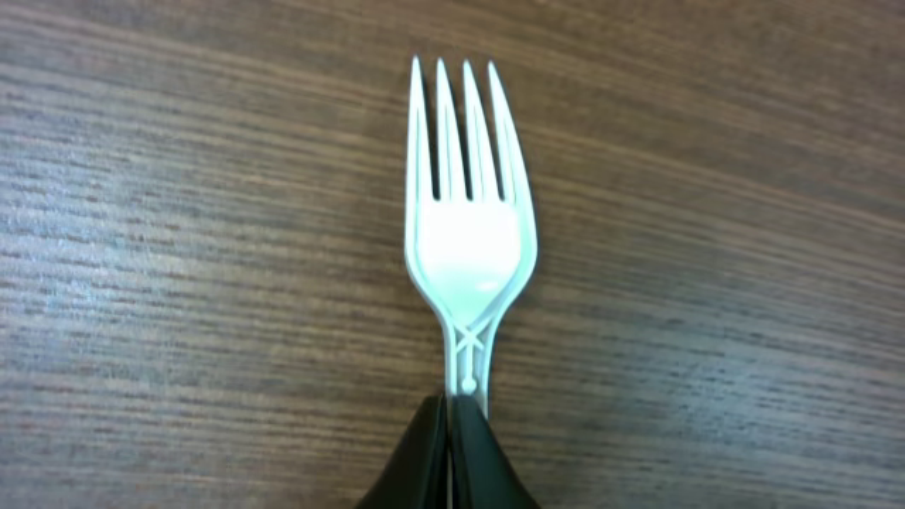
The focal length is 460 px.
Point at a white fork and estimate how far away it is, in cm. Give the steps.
Position in the image: (470, 233)
Edge pixels: (406, 234), (535, 238)
Size in pixels = sqrt((535 - 406)^2 + (238 - 234)^2) = 129 px
Physical size: about 3.0 cm
Distance from the camera = focal length * physical size / size in pixels = 460 * 3.0 / 129 = 10.7 cm
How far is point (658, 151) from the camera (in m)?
0.12
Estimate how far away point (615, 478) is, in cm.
10.8
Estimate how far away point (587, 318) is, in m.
0.11
